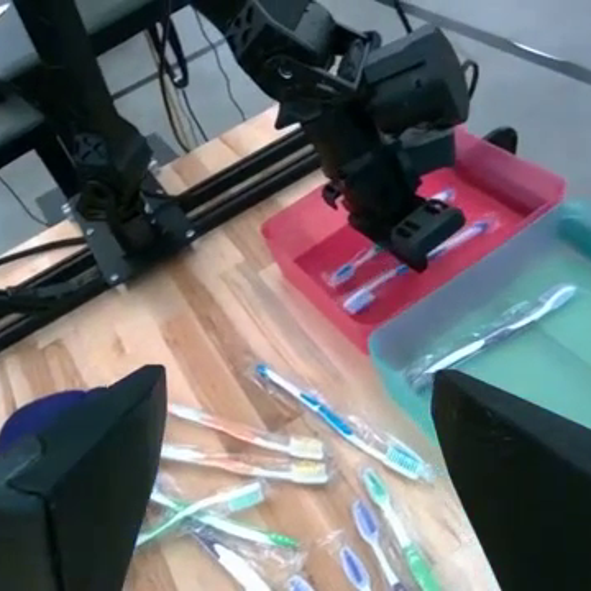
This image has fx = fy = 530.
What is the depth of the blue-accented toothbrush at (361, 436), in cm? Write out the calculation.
Real size ≈ 17.6 cm
Edge pixels: (260, 377), (426, 474)
Size in pixels = √((426 - 260)² + (474 - 377)²) = 192 px
Distance from the camera = focal length × real size / size in pixels = 530 × 17.6 / 192 = 48.6 cm
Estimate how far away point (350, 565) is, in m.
0.405
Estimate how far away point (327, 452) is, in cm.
46.7
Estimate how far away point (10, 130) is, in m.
0.865
